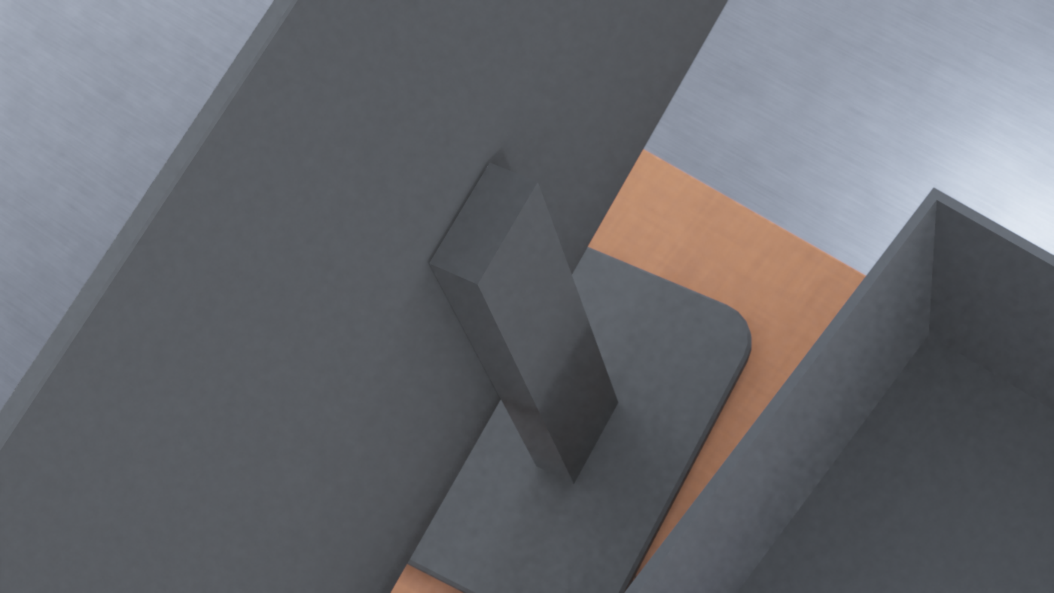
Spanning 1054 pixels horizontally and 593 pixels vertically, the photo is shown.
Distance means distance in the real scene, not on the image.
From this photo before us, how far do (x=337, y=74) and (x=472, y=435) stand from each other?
30.9 centimetres

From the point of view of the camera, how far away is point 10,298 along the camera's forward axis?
6.566 ft

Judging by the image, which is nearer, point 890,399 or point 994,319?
point 994,319

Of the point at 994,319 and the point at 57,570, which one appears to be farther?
the point at 994,319

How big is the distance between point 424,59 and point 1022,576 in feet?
1.52

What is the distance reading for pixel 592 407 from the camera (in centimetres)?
98.4

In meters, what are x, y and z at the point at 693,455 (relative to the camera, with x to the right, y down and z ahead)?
(0.095, 0.090, 1.004)

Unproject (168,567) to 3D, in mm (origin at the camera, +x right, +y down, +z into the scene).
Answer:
(-137, 104, 675)

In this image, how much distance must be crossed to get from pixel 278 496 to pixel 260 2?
1460mm

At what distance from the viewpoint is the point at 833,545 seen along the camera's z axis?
0.97 metres

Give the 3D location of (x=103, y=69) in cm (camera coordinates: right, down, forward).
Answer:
(-50.6, -27.1, 211.3)

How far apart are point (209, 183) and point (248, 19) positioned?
5.096 ft

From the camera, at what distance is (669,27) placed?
937 millimetres

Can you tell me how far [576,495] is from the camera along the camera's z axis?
1.00m

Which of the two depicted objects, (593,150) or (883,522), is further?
(883,522)

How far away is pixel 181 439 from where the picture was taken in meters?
0.65

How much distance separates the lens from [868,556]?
968 mm

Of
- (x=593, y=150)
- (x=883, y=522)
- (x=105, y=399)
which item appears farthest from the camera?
(x=883, y=522)

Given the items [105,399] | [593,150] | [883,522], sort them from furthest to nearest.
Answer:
[883,522] → [593,150] → [105,399]

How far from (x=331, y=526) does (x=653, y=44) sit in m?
0.31

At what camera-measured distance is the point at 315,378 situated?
72.4cm

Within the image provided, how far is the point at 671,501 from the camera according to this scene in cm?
99.7

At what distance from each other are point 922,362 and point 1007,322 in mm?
88
